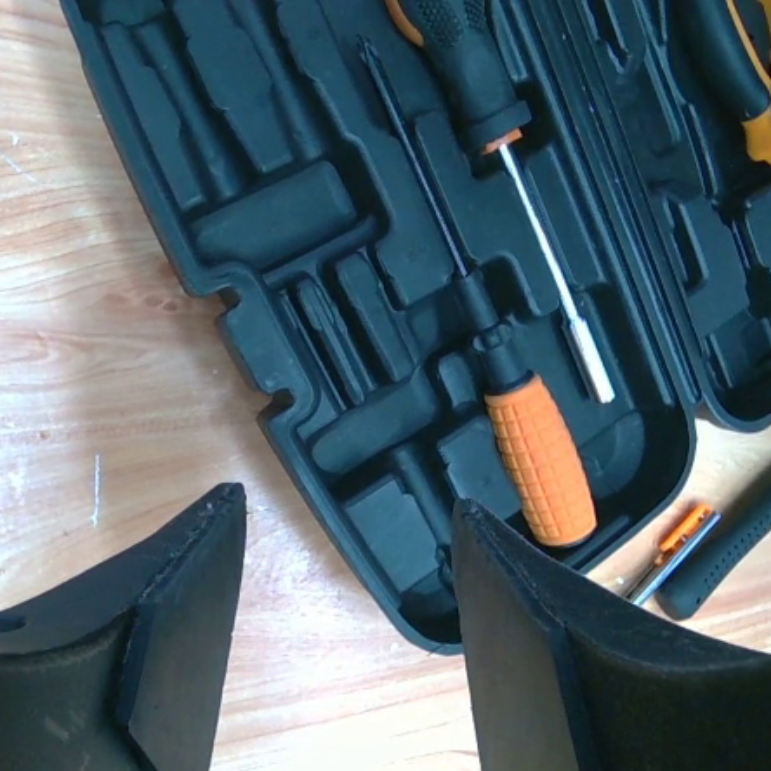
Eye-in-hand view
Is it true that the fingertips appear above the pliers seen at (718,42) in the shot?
no
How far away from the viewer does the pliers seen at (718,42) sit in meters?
0.27
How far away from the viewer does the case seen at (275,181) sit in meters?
0.20
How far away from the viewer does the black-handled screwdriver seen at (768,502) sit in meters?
0.31
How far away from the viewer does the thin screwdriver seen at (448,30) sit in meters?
0.21
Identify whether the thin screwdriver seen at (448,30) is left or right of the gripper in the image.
right
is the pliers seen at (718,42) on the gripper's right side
yes
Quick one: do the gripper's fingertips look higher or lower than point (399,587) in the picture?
higher
